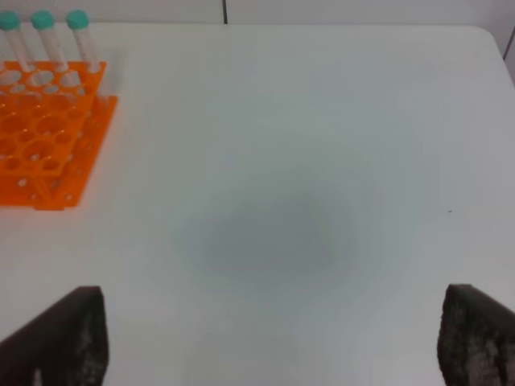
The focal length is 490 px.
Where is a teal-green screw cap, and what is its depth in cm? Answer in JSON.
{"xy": [10, 20], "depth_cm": 50.8}
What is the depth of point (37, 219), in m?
0.469
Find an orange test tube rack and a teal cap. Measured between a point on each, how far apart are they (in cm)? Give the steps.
Orange test tube rack: at (54, 125), depth ≈ 49.2 cm
Teal cap: at (77, 20), depth ≈ 49.8 cm
Gap across the image ≈ 10.8 cm
Depth gap = 49.8 − 49.2 = 0.6 cm
Distance = √(gap across the image² + depth gap²) = √(10.8² + 0.6²) = 10.8 cm
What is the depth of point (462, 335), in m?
0.108
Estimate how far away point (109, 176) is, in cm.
50.5
